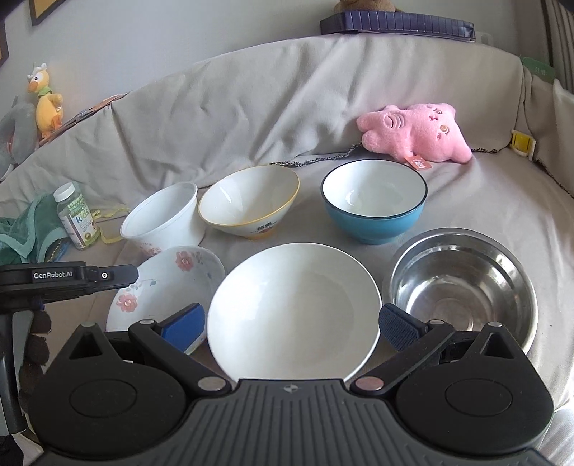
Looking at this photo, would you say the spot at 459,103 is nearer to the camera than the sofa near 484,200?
Nope.

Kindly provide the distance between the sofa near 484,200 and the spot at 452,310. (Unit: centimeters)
About 23.5 centimeters, straight-line.

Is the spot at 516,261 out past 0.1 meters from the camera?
Yep.

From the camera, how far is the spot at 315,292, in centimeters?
29.0 centimeters, roughly.

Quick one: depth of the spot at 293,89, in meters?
It's 0.494 meters away.

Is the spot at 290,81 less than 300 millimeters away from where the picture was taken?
Nope.

